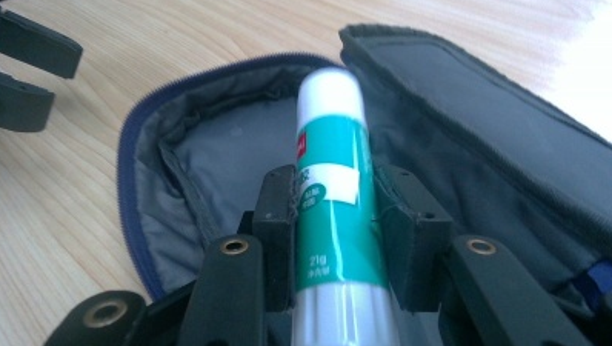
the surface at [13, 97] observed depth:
15 centimetres
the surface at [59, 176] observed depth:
20 centimetres
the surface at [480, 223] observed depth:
15 centimetres
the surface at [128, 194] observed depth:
14 centimetres
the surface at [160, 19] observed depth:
31 centimetres
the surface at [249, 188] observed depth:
18 centimetres
